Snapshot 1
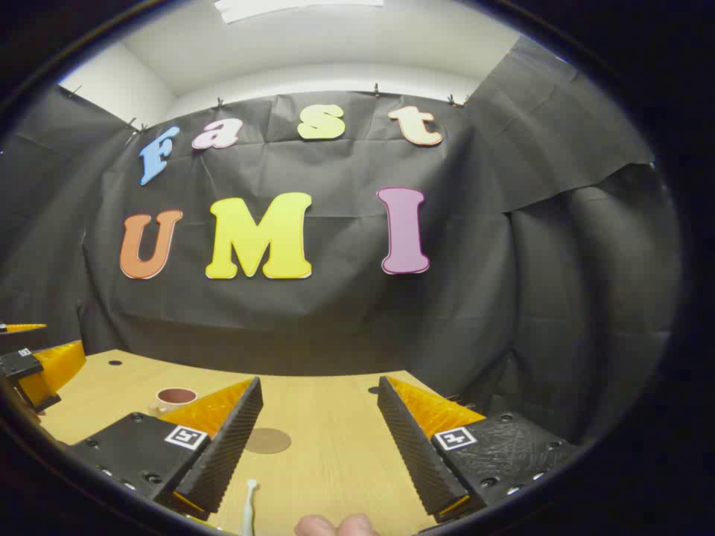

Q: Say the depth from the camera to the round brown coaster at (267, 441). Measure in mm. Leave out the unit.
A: 304
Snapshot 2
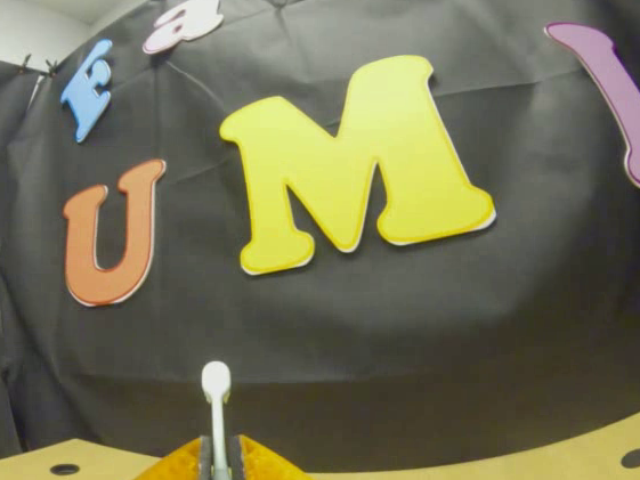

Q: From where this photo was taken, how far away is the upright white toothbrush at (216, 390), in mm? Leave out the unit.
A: 148
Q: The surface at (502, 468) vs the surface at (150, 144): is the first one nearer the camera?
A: Yes.
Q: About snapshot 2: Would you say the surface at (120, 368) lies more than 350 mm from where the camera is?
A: Yes.
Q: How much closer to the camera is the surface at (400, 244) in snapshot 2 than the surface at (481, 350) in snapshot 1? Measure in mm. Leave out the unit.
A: 241
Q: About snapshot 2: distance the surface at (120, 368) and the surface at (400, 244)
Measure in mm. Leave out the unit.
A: 524
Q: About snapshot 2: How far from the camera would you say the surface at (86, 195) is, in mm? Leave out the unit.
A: 696
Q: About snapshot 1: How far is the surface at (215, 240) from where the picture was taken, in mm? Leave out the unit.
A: 683
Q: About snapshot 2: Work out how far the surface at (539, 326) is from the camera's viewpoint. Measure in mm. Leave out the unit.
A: 377
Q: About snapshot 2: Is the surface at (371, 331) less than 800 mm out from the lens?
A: Yes.
